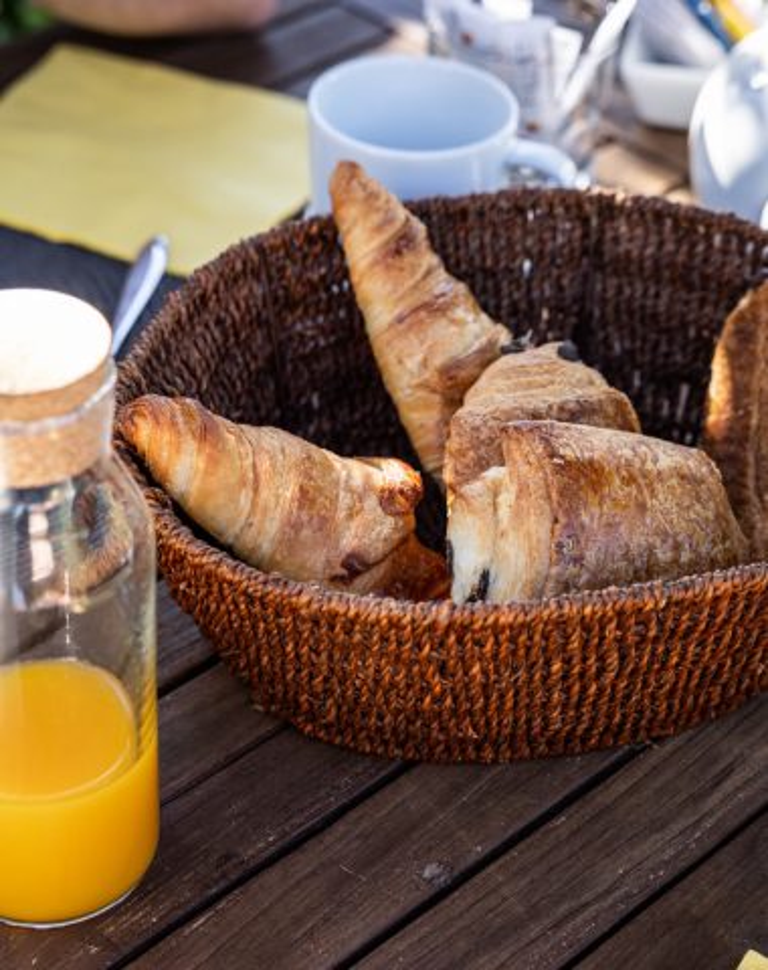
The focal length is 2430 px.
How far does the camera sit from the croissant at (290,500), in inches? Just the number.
32.3
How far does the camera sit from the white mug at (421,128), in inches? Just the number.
41.3
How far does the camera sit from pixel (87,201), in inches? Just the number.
43.1
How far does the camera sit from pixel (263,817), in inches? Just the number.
32.1
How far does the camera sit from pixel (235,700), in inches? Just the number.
33.8
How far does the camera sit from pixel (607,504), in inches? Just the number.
31.9
